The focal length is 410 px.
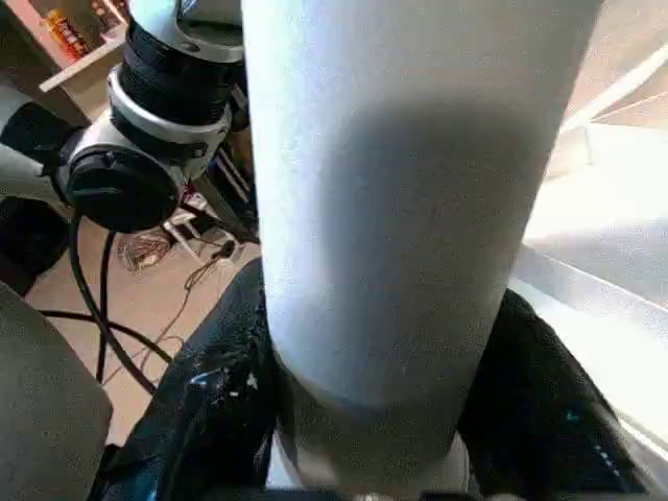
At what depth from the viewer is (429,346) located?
6.5cm

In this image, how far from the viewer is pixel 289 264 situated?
0.207ft

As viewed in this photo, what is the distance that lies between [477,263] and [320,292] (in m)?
0.023

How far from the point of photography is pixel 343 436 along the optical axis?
0.249 feet

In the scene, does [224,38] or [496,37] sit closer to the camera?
[496,37]

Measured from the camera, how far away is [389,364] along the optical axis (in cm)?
6.6

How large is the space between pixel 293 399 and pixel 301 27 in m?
0.060

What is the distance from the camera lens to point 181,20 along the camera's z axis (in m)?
0.207

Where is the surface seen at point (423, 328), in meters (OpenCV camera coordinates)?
(0.013, 0.011, 0.063)

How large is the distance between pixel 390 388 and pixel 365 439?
0.047 feet

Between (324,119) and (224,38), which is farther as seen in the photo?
(224,38)

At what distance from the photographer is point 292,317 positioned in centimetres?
6.7

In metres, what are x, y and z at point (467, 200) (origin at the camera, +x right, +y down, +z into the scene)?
(0.017, -0.007, 0.053)

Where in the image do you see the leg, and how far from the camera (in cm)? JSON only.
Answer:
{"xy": [406, 208], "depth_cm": 5.3}

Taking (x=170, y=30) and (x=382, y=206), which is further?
(x=170, y=30)

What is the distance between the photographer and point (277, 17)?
0.048 meters

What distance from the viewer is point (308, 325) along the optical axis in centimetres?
6.5
